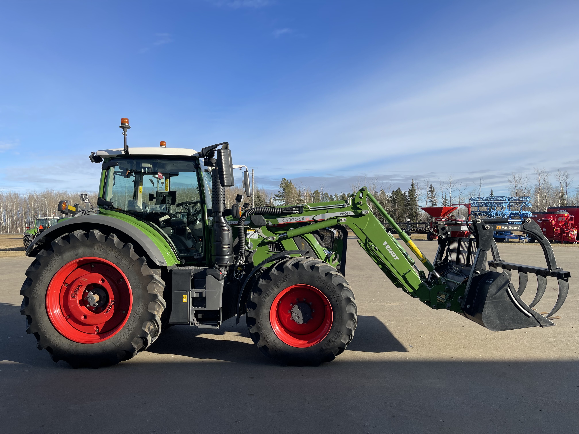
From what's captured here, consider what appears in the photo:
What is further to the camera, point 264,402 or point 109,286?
point 109,286

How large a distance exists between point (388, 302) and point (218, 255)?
4377 millimetres

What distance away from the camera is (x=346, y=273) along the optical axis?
11.9m

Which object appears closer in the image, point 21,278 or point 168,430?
point 168,430

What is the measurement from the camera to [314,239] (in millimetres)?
5105

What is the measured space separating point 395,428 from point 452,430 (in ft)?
1.37

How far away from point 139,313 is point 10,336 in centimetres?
267

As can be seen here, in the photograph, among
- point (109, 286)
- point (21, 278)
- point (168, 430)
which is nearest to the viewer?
point (168, 430)

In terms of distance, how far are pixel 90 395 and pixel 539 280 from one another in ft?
17.3

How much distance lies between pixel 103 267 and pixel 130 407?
1761 mm

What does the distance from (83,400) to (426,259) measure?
13.5 ft

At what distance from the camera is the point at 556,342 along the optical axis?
16.2ft

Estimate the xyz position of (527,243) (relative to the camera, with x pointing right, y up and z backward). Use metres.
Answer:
(17.26, -1.91, -27.41)

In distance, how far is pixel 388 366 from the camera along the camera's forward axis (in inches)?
166

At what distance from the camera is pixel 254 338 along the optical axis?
4.29 meters

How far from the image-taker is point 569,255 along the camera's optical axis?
57.4 feet

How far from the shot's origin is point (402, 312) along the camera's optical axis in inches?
264

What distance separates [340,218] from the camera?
16.1ft

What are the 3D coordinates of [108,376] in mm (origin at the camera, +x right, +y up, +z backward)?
(-1898, -1679, -3975)

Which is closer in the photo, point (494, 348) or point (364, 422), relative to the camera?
point (364, 422)

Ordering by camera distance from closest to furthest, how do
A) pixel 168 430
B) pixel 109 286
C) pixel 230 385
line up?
pixel 168 430
pixel 230 385
pixel 109 286

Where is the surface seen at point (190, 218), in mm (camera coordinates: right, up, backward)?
(-1279, -20, -4898)

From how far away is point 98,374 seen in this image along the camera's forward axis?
4.05 meters
